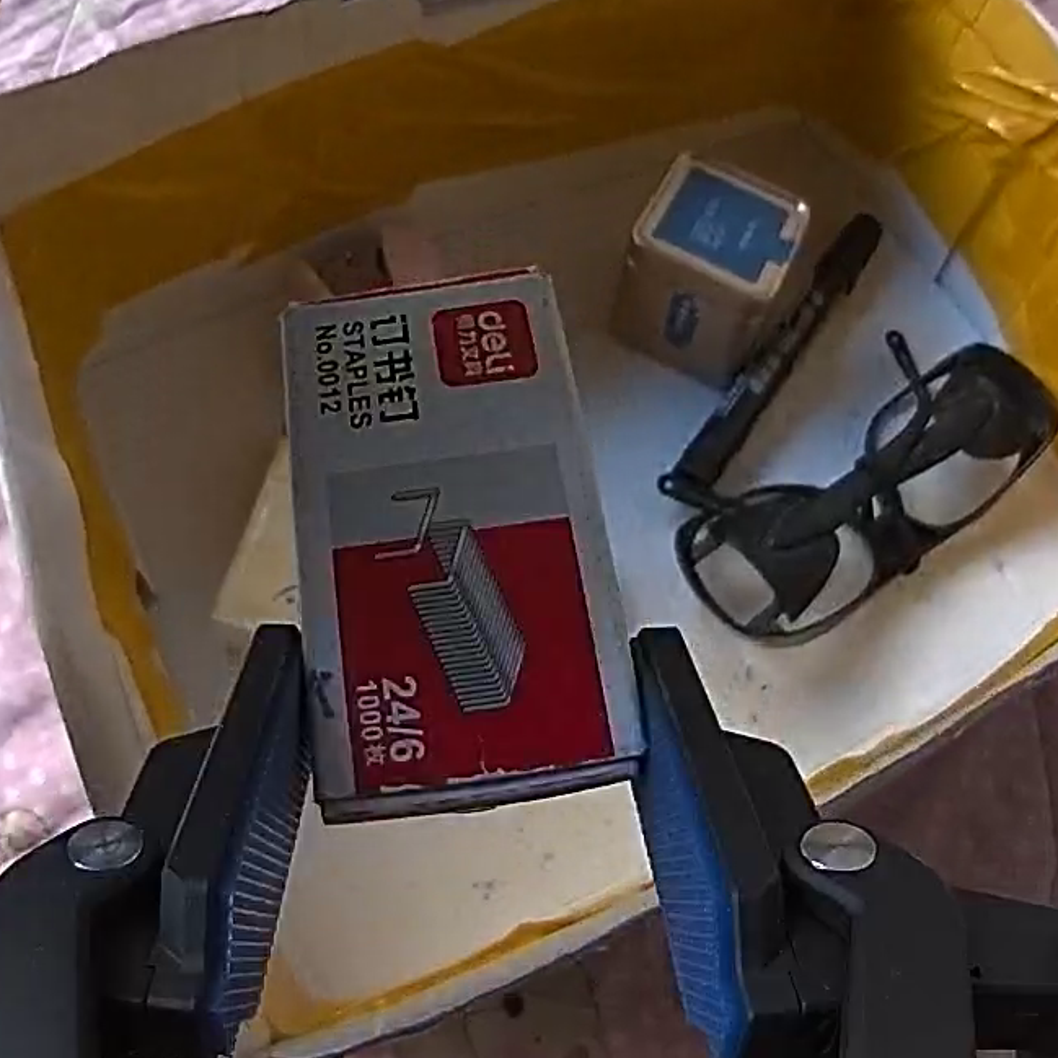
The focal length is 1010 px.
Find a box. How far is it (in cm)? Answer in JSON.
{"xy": [457, 568], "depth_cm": 11.5}
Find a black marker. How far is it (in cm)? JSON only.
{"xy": [856, 245], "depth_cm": 34.2}
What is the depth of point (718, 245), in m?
0.291
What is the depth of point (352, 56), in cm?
27.3
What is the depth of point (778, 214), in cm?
29.8
